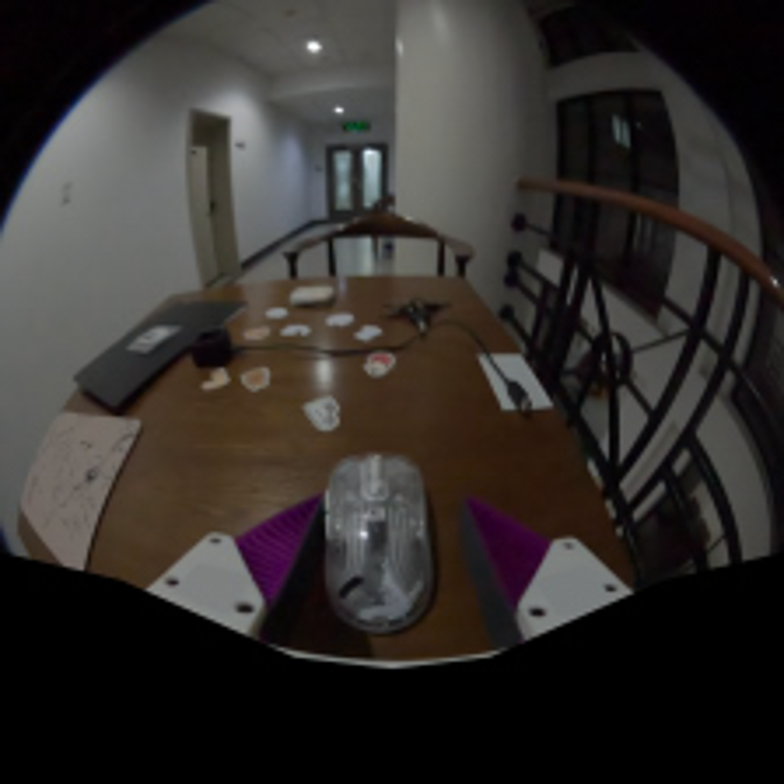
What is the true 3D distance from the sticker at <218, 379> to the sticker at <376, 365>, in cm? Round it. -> 19
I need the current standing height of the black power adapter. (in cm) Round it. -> 3
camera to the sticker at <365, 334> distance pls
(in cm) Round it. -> 40
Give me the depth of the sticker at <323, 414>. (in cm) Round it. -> 28
